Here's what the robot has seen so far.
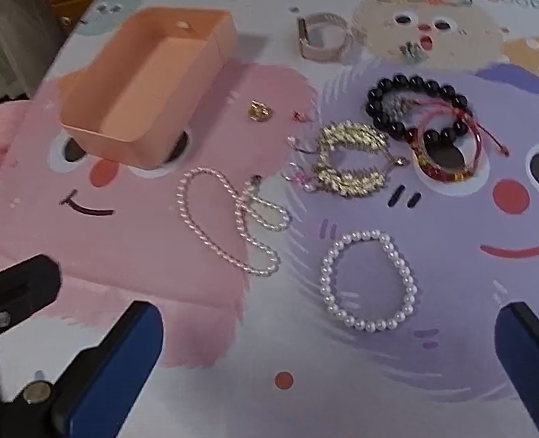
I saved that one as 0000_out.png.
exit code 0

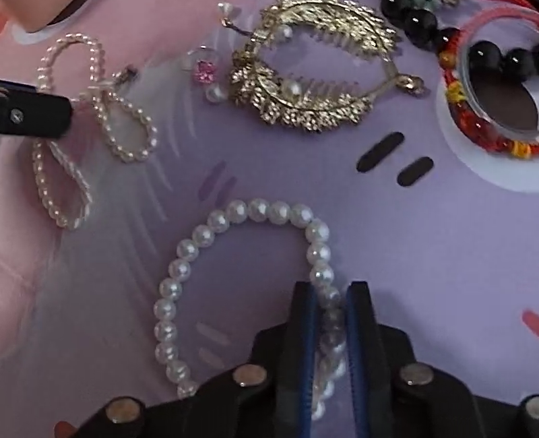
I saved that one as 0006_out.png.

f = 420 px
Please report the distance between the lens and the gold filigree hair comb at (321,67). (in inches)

6.3 in

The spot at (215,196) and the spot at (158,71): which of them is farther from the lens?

the spot at (158,71)

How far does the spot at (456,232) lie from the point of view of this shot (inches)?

5.2 in

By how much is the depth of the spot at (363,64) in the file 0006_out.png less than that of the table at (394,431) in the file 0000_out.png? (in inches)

3.5 in

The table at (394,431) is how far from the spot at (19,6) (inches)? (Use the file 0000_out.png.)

59.3 in

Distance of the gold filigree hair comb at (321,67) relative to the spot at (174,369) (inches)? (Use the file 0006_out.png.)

5.1 in

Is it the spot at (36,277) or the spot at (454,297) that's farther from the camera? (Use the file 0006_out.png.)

the spot at (36,277)

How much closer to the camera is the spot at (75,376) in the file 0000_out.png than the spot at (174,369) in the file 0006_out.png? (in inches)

2.1 in

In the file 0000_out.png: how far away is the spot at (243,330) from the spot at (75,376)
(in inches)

9.0 in

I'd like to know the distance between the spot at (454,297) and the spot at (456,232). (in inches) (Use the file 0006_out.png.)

0.9 in

